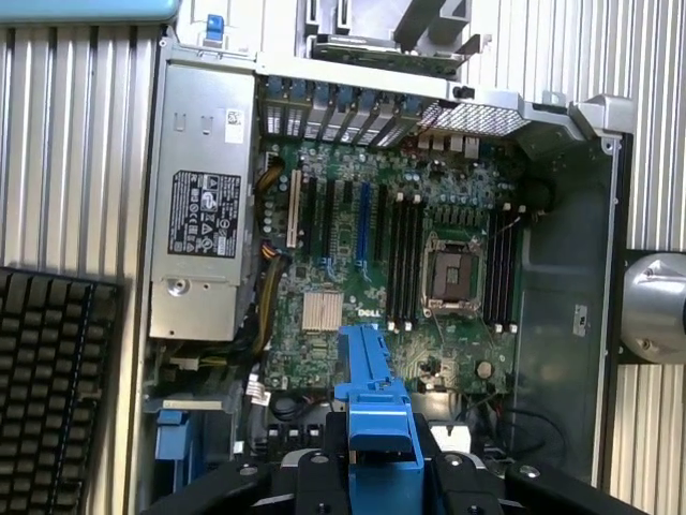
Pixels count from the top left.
what is distance of the slatted table located at [65, 140] to the camera
Use centimetres. 46.1 centimetres
what is distance of the point at [402, 113] to the camera
Use centimetres. 38.5 centimetres
Can you estimate how far the point at [409, 187] is from the slatted table located at [65, 140]? Use centimetres. 39.1 centimetres
Depth ordering question: the point at [570, 324] in front of the point at [409, 187] relative to the camera? Yes or no? Yes
Does the point at [183, 341] lie farther from the camera than the point at [402, 334]? Yes or no? No
Q: distance between the point at [402, 113] and the point at [183, 341]? Use centimetres. 28.9 centimetres
So how far away from us is the point at [124, 437] in this picture? Use centimetres. 47.2 centimetres
